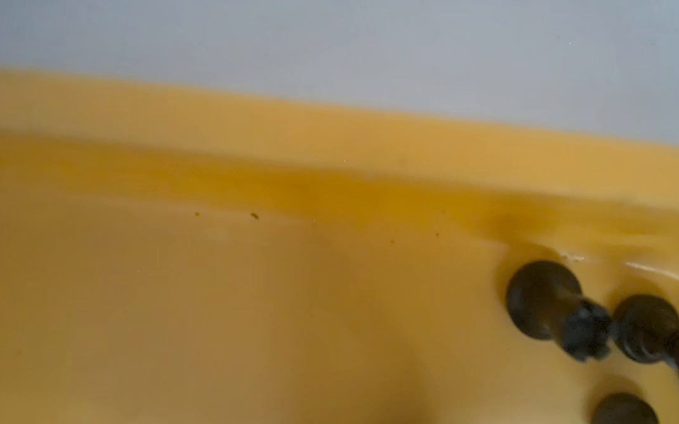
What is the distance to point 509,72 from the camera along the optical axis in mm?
99

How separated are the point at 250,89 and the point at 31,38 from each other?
0.176 ft

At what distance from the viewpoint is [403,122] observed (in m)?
0.039

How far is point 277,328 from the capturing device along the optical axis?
108 mm

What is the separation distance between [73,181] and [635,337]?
136 millimetres

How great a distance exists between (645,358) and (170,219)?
0.118 metres

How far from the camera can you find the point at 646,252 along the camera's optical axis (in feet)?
0.294

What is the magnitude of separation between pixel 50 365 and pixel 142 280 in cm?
3.2

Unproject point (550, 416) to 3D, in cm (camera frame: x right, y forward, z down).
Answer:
(5.4, 9.9, 4.9)

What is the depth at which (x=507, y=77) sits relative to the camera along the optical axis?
0.326ft

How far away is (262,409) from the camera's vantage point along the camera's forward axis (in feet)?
0.363

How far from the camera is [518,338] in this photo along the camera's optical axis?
9.9 centimetres

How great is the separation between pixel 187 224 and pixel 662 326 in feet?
0.373

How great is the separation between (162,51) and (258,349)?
0.072 m

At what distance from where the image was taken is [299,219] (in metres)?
0.105

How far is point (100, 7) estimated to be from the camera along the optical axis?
0.114 metres

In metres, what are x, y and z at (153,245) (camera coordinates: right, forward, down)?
(-0.044, 0.111, 0.008)

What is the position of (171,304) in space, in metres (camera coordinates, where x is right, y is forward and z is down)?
(-0.041, 0.112, 0.022)

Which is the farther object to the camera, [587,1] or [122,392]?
[122,392]
